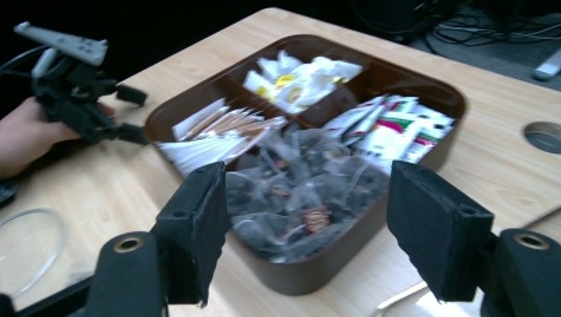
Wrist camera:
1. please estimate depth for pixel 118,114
45.7 cm.
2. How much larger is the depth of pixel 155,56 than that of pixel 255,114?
72.7 cm.
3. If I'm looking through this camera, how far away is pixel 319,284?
23.5 cm.
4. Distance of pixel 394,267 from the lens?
24.7 cm.
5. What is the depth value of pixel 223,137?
30.4 cm.
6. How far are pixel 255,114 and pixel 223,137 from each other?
6.2 cm.
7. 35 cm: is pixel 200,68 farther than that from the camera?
Yep.
